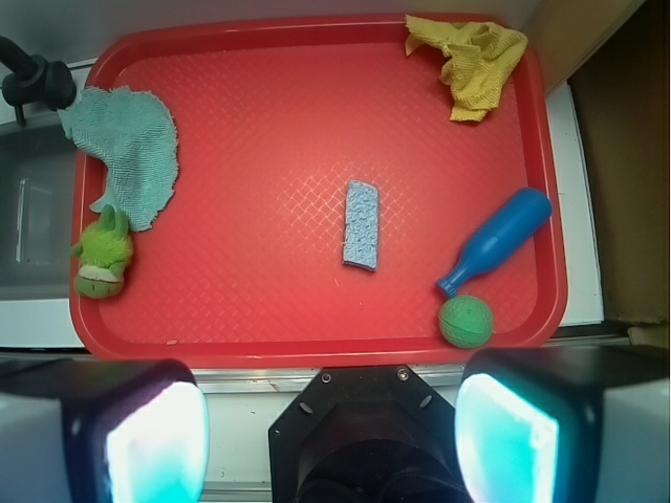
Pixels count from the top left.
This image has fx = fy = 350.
farther from viewpoint point 269,55 vs the bottle = point 269,55
cloth pixel = 472,65
direct distance the sponge at 364,222–point 381,145 = 8cm
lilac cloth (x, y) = not in view
